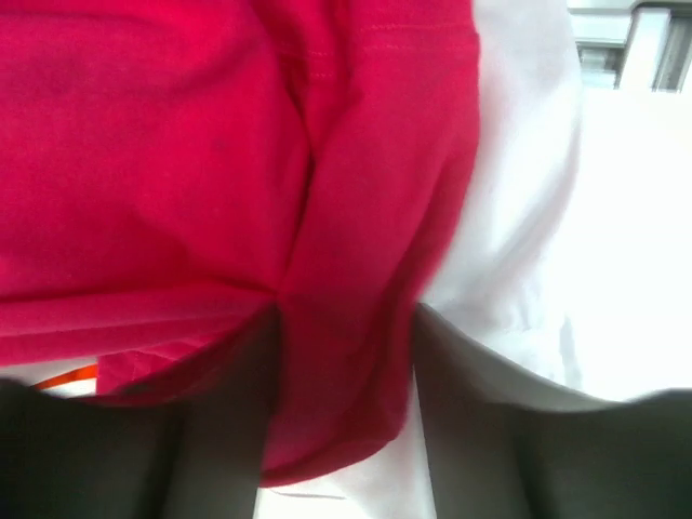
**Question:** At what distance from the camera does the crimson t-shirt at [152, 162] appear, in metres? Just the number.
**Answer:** 0.120

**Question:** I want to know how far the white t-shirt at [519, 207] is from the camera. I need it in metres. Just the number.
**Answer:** 0.133

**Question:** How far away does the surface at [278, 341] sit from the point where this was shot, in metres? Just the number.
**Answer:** 0.134

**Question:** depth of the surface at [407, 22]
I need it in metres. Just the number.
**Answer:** 0.117

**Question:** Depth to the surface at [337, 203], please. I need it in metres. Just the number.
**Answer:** 0.126

